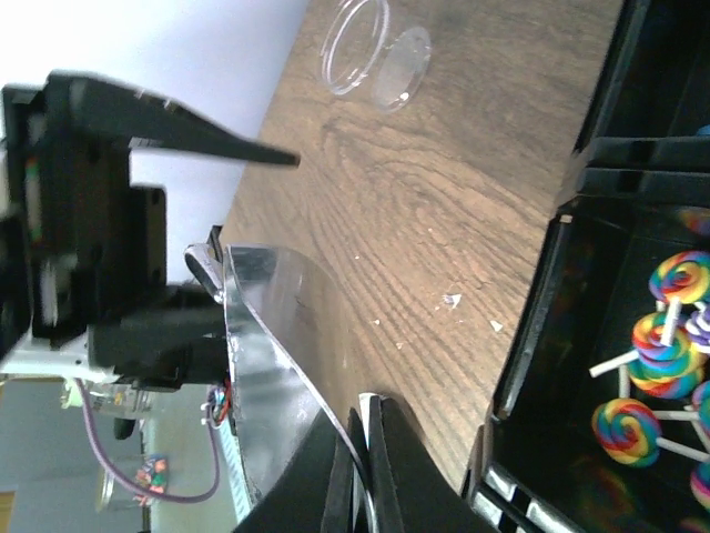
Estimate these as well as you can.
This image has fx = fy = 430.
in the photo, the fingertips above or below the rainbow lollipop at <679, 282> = below
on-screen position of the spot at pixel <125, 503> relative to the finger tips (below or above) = below
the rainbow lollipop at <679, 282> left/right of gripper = right
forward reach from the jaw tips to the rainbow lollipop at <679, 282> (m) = 0.085
